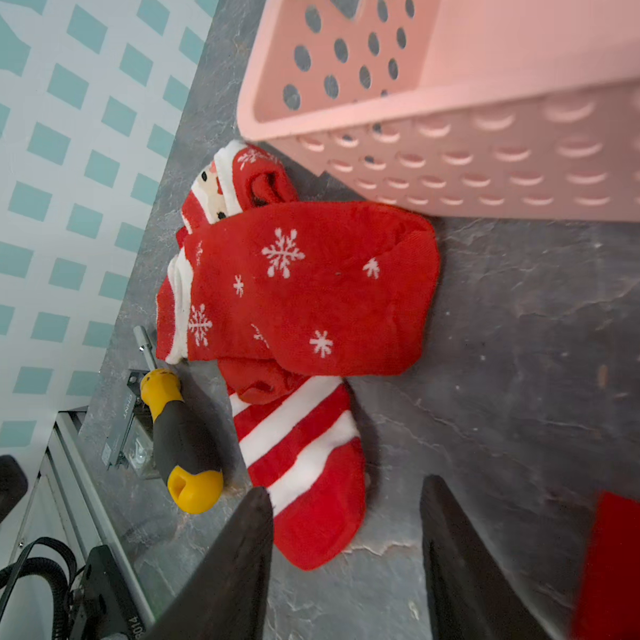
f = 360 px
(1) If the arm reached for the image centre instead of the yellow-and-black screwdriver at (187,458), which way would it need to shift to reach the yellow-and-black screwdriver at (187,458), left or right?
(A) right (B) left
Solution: (B)
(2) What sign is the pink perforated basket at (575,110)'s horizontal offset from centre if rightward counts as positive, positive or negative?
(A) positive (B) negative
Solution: (A)
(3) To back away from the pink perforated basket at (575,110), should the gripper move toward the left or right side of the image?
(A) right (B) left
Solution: (B)
